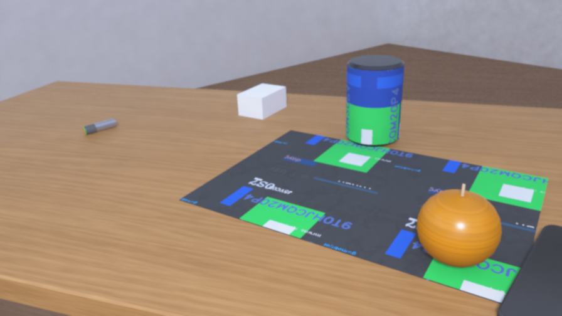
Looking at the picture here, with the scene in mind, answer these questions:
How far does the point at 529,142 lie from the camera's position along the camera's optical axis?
0.618 meters

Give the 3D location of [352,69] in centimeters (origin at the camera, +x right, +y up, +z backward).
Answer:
(9.2, 11.5, -59.6)

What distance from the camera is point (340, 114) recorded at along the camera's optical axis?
75.3cm

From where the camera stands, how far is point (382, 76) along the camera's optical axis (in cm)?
57.9

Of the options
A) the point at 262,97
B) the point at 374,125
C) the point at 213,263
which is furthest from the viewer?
the point at 262,97

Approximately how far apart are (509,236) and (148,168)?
0.419 metres

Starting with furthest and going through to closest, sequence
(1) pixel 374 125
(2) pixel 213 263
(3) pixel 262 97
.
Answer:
1. (3) pixel 262 97
2. (1) pixel 374 125
3. (2) pixel 213 263

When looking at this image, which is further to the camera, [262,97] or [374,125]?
[262,97]

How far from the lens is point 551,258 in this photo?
38.1 centimetres

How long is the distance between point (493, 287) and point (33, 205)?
471mm

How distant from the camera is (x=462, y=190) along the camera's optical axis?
37.1 centimetres

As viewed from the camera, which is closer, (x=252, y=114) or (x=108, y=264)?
(x=108, y=264)

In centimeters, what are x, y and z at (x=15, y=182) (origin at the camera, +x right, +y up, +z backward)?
(-32.9, -3.0, -57.2)

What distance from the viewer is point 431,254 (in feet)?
1.244

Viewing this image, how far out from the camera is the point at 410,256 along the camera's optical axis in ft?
1.320

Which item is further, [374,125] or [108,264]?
[374,125]

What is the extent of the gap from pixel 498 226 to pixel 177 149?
0.429m

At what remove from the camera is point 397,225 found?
1.469ft

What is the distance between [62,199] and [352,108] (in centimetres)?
37.4

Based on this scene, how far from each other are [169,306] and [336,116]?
18.09 inches

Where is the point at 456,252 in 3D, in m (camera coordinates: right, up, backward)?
(0.137, -0.074, -0.360)

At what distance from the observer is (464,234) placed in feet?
1.162

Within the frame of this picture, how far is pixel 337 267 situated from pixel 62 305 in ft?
0.771
